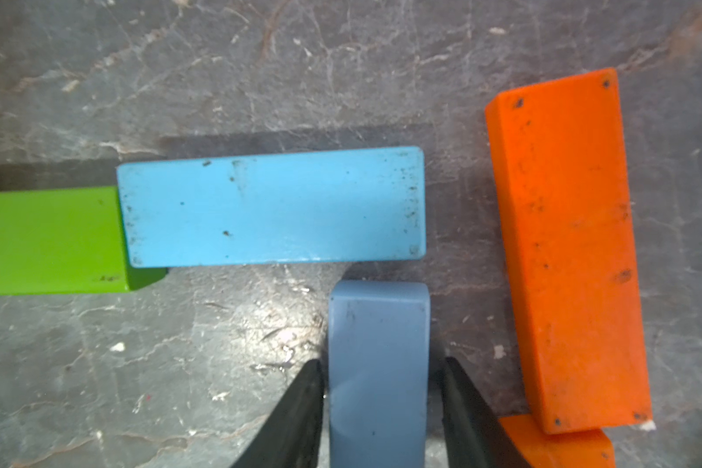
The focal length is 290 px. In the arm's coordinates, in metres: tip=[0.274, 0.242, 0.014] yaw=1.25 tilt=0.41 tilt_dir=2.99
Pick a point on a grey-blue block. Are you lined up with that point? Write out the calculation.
Grey-blue block: pixel (381, 320)
Spot straight below the gripper: (385, 383)
Gap right in the picture ≈ -0.001 m
Gap up in the picture ≈ 0.023 m
Picture right, in the arm's axes = (cos(yaw), sin(yaw)) = (cos(1.25), sin(1.25)) = (0.315, 0.949)
Picture up, in the arm's axes = (-sin(yaw), cos(yaw)) = (-0.949, 0.315)
Move = gap right × picture right + gap up × picture up = -0.001 × (0.315, 0.949) + 0.023 × (-0.949, 0.315) = (-0.022, 0.006) m
Target = tip + move = (0.274, 0.242) + (-0.022, 0.006) = (0.252, 0.248) m
Distance to move = √((-0.022)² + 0.006²) = 0.023 m
Lined up (within 0.02 m)? 0.023 ≥ 0.02, so no
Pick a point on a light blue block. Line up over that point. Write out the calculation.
Light blue block: pixel (271, 207)
Spot straight below the gripper: (385, 383)
Gap right in the picture ≈ -0.033 m
Gap up in the picture ≈ 0.053 m
Picture right, in the arm's axes = (cos(yaw), sin(yaw)) = (cos(1.25), sin(1.25)) = (0.315, 0.949)
Picture up, in the arm's axes = (-sin(yaw), cos(yaw)) = (-0.949, 0.315)
Move = gap right × picture right + gap up × picture up = -0.033 × (0.315, 0.949) + 0.053 × (-0.949, 0.315) = (-0.061, -0.015) m
Target = tip + move = (0.274, 0.242) + (-0.061, -0.015) = (0.213, 0.227) m
Distance to move = √((-0.061)² + (-0.015)²) = 0.063 m
Lined up to begin with (within 0.02 m)? 0.063 ≥ 0.02, so no
